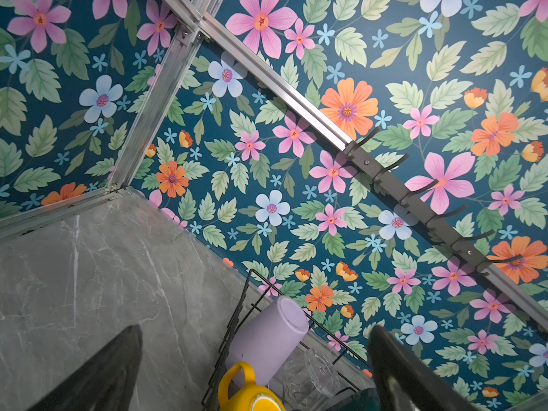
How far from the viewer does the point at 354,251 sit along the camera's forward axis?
59.8cm

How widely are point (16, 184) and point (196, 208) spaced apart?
33.1 centimetres

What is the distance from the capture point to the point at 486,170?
519 mm

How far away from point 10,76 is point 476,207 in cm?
82.9

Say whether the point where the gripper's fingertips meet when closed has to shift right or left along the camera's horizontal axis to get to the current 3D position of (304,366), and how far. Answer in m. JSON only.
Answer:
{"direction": "right", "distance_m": 0.053}

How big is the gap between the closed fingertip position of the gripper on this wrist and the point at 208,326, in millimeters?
374

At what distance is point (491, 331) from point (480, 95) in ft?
1.768

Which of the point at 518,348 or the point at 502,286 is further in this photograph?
the point at 518,348

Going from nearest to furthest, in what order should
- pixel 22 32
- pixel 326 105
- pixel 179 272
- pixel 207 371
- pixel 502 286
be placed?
pixel 22 32
pixel 207 371
pixel 179 272
pixel 326 105
pixel 502 286

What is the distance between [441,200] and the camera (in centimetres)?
54.4

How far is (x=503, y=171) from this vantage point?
1.695 ft

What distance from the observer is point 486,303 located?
606mm

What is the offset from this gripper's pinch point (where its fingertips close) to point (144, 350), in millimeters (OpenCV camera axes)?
(-177, 142, 219)

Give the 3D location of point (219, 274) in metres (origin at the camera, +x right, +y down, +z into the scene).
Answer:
(-0.133, 0.154, 0.539)

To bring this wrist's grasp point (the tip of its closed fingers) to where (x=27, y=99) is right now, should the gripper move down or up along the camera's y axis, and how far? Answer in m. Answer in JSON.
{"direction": "up", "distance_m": 0.188}

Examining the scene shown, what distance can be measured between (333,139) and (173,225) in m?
0.419

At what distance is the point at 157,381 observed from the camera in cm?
29.5

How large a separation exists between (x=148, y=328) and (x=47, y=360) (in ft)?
0.390

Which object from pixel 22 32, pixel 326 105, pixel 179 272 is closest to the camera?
pixel 22 32

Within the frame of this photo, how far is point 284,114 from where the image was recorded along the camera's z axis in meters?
0.521

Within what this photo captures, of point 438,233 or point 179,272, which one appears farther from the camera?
point 438,233

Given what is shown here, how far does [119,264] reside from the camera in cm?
38.2

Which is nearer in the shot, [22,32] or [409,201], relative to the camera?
[22,32]

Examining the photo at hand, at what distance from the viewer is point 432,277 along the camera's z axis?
60.1cm

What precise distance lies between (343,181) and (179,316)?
433 mm

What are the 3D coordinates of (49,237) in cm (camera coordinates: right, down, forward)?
(-35.4, 4.7, 33.3)

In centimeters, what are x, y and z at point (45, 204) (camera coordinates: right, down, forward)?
(-45.3, -0.2, 41.8)
